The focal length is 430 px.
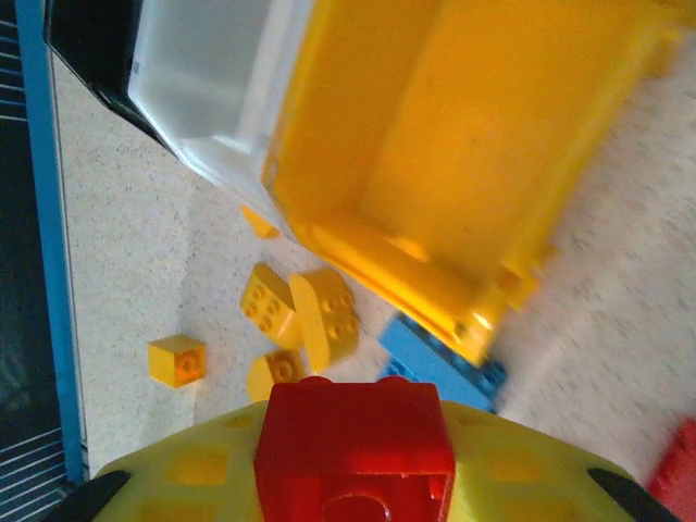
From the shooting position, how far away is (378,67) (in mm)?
207

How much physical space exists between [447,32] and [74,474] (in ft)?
2.474

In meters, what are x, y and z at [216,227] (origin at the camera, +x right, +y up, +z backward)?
(-0.107, 0.030, -0.342)

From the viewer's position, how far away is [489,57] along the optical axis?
204mm

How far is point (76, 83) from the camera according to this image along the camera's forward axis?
43.9 centimetres

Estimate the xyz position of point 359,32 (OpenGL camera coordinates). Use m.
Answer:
(0.004, 0.103, -0.187)

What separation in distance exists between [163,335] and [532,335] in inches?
13.17

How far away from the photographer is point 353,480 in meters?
0.072

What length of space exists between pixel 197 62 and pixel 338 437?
26.7 cm

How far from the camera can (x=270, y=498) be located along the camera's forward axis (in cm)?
7.1

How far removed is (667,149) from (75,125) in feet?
1.702

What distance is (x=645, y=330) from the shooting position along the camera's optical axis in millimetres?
186

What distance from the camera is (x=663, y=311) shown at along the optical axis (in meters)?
0.181

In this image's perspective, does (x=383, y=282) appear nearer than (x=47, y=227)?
Yes

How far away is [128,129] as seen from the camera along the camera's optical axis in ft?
1.297

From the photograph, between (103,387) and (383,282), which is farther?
(103,387)

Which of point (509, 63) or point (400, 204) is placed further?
point (400, 204)

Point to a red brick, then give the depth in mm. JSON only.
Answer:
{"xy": [355, 446], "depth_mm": 70}
